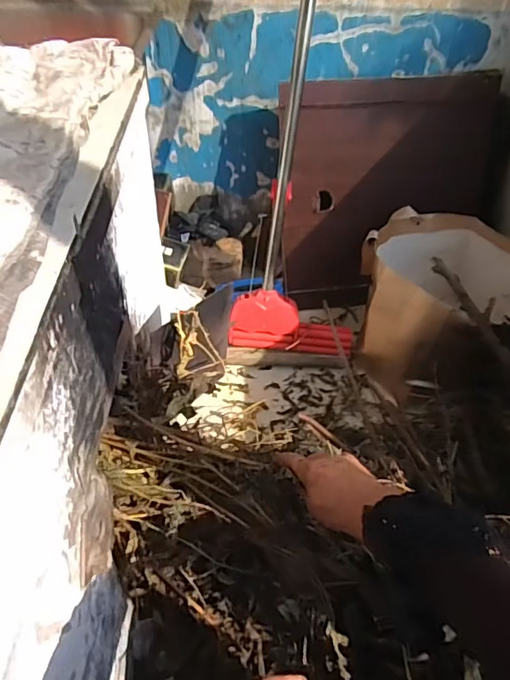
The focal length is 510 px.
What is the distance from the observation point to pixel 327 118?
42.42 inches

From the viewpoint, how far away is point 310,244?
117.6cm

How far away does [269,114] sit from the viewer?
1.145 meters

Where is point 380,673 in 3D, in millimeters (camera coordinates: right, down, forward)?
(162, 424, 674)

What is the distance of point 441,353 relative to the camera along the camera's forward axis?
93.8cm

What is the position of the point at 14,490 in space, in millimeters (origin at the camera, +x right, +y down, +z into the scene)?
(-149, 93, 331)

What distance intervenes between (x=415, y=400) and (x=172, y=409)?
0.568 meters

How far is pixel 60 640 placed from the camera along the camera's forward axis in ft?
1.415

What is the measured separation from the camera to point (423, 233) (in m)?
1.126

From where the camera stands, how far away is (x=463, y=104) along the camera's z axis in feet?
3.600

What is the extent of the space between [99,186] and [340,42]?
799 millimetres

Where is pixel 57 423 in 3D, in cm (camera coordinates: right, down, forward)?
(-15.7, 6.6, 41.9)

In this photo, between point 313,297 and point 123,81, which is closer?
point 123,81

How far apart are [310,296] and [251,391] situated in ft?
0.941

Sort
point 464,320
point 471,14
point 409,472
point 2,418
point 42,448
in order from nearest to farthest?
point 2,418, point 42,448, point 409,472, point 464,320, point 471,14

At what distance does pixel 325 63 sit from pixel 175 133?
0.372 metres

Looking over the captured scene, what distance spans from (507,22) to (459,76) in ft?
0.440

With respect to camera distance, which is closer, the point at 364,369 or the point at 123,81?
the point at 123,81

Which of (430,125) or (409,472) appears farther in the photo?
(430,125)

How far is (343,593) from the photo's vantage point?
28.58 inches

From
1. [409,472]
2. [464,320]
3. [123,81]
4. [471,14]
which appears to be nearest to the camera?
[123,81]

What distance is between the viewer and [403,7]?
3.267ft

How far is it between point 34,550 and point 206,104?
101.5 centimetres
